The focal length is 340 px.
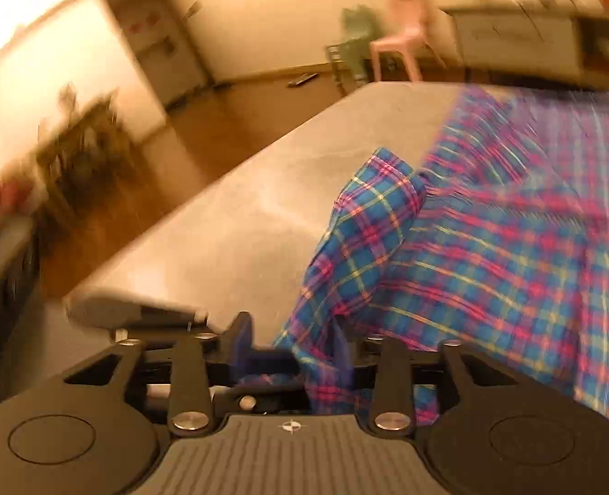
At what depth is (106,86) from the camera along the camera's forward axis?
125.80 inches

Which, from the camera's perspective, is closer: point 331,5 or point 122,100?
point 331,5

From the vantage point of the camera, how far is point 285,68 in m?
3.04

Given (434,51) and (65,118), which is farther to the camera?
(65,118)

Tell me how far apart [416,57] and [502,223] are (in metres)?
2.10

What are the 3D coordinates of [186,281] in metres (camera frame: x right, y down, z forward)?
(-0.116, 0.034, 0.322)

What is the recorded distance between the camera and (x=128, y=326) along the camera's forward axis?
0.19 m

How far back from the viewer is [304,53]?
272.4cm

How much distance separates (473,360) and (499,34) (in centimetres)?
158.9

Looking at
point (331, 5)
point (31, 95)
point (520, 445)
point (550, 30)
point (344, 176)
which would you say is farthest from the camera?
point (31, 95)

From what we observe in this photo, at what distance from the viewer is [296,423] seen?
60 millimetres

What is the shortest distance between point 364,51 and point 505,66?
108.9 cm

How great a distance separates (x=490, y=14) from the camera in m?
1.04

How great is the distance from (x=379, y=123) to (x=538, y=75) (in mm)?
1235

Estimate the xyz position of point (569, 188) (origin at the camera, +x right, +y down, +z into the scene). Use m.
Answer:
(0.208, -0.046, 0.205)

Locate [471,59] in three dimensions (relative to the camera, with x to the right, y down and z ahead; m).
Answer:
(0.795, -0.884, 1.294)

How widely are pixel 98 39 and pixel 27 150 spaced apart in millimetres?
1551

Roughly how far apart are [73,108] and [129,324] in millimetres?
4194

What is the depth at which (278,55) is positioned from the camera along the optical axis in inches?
117.81

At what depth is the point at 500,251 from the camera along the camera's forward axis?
20.1 centimetres

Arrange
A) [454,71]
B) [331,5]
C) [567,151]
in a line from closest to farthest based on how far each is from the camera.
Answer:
[567,151]
[454,71]
[331,5]

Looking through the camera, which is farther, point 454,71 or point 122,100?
point 122,100

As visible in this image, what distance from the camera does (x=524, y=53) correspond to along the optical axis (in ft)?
3.44
